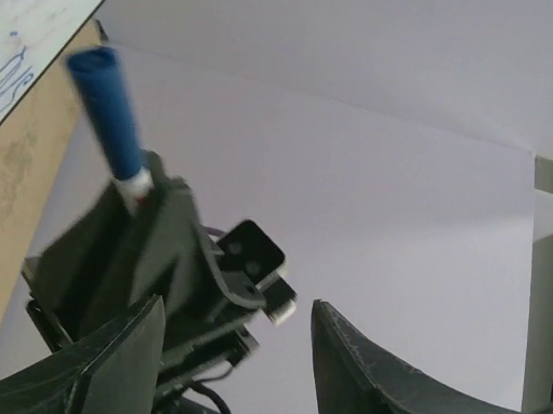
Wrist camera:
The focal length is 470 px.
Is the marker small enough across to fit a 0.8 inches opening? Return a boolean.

True

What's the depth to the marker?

3.9 inches

